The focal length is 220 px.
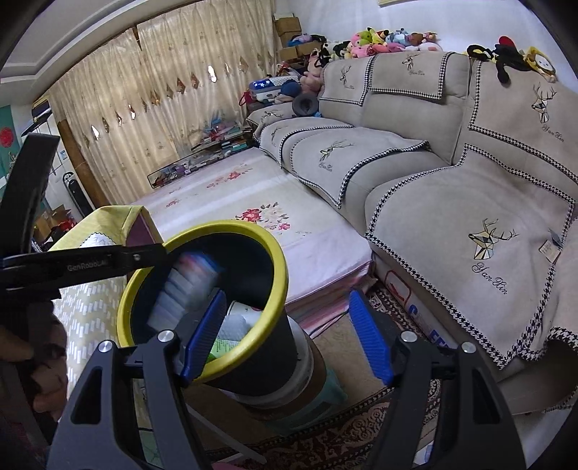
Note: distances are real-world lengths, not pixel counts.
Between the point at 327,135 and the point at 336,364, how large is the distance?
114.2 centimetres

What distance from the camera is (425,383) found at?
52mm

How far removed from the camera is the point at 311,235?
1.00m

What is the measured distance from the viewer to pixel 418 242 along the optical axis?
53.4 cm

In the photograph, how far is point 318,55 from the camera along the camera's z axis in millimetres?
1681

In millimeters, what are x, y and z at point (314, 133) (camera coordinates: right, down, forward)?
(172, -656, 1306)

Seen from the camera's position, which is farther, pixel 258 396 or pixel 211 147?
pixel 211 147

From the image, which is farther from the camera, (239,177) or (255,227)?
(239,177)

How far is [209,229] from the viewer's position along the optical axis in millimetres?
322

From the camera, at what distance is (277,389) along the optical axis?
13.55 inches

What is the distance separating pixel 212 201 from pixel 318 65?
1696 millimetres

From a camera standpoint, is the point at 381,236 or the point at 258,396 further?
the point at 381,236

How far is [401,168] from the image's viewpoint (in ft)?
2.54

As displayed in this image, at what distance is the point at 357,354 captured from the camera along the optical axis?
0.73 m

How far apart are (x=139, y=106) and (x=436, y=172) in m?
3.05

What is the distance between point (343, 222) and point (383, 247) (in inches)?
14.01

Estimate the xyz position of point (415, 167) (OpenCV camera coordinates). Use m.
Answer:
(0.529, -0.284, 0.777)

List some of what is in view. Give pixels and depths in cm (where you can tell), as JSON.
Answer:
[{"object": "patterned rug", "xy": [361, 427]}, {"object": "bin", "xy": [275, 250], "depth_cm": 25.1}, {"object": "falling tube", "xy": [184, 286], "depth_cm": 31.5}]
